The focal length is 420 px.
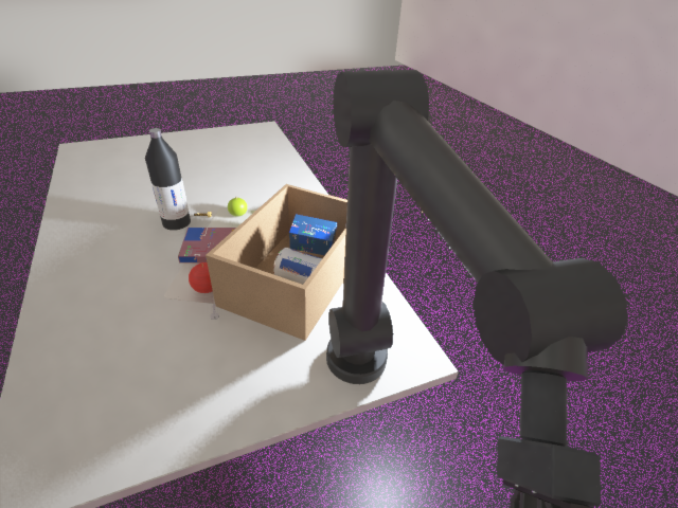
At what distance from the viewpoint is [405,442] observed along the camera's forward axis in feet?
5.43

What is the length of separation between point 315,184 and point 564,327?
1267 mm

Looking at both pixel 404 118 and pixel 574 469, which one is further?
pixel 404 118

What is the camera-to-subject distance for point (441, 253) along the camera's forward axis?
261.3cm

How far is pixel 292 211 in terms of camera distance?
1292 mm

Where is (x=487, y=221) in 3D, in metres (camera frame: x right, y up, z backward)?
(0.173, 0.038, -0.490)

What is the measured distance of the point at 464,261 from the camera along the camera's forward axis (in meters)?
0.51

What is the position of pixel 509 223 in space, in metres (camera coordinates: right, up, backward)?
(0.198, 0.035, -0.490)

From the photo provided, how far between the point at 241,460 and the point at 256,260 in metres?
0.85

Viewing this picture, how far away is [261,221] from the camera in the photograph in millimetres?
1157

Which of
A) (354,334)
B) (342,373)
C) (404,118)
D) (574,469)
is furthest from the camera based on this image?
(342,373)

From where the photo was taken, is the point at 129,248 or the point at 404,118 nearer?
the point at 404,118

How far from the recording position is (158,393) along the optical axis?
2.911 feet

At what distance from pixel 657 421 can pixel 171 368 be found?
196.3 centimetres

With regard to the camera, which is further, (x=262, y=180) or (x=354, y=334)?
(x=262, y=180)

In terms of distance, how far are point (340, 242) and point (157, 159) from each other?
587 millimetres

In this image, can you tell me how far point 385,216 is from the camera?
2.325 ft

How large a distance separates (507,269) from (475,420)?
1.49m

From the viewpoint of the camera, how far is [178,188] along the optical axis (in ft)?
4.16

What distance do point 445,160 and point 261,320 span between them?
664 mm

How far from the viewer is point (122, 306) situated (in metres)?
1.07

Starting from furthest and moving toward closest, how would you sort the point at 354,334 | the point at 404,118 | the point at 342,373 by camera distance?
1. the point at 342,373
2. the point at 354,334
3. the point at 404,118

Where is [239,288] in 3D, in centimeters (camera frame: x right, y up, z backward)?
(-23.5, -8.2, -99.9)
